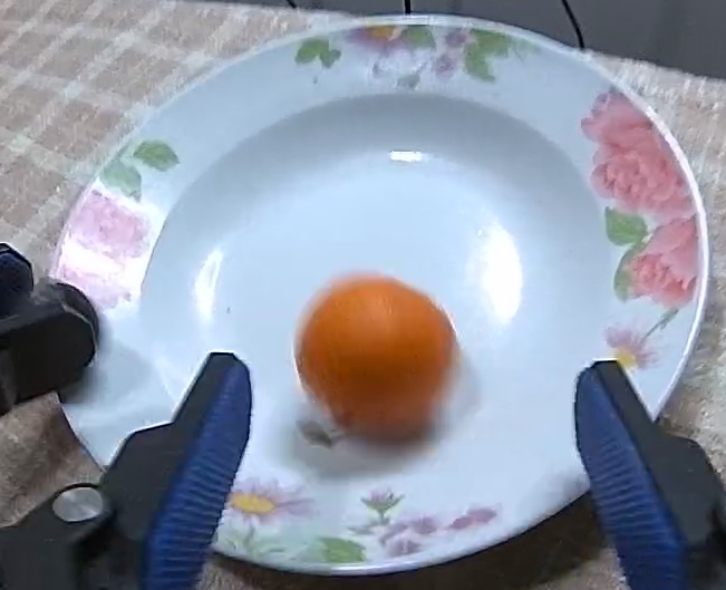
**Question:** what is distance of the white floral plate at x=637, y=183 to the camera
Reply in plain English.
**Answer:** Roughly 17.4cm.

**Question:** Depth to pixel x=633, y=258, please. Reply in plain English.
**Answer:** 16.5cm, roughly.

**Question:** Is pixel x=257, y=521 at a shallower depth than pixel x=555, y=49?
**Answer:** yes

